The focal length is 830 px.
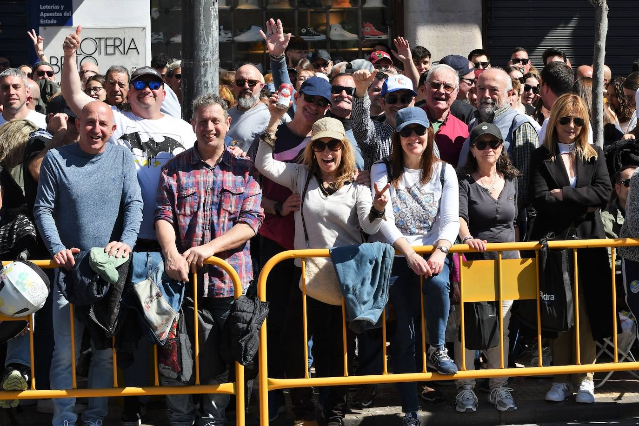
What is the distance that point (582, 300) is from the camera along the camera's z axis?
598cm

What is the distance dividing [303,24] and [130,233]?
8015 mm

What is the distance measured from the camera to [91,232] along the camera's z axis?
5.44 m

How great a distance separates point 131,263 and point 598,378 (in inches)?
152

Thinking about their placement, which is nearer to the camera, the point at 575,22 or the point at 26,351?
the point at 26,351

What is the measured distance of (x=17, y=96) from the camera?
7.85 m

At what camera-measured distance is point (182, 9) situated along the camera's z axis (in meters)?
6.46

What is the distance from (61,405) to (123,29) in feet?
25.4

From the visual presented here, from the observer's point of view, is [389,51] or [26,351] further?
[389,51]

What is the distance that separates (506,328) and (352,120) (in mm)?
1903

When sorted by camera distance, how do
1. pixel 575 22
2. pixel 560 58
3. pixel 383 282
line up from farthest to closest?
pixel 575 22 → pixel 560 58 → pixel 383 282

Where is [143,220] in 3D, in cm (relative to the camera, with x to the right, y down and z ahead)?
(-123, 5, 581)

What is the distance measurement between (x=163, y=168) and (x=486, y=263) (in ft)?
7.52

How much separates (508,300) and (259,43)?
8.03m

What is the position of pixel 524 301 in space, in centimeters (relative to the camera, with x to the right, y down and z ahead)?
(144, 62, 584)

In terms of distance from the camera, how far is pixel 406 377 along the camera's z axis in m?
5.52

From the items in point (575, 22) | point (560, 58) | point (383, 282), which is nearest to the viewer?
point (383, 282)

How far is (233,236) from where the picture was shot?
5465mm

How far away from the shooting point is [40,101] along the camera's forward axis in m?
9.66

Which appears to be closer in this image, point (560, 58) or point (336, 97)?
point (336, 97)

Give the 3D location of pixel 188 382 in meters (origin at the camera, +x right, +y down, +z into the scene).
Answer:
(-0.85, 1.10, 5.39)

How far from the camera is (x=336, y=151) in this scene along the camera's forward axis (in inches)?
222

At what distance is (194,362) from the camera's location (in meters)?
5.41
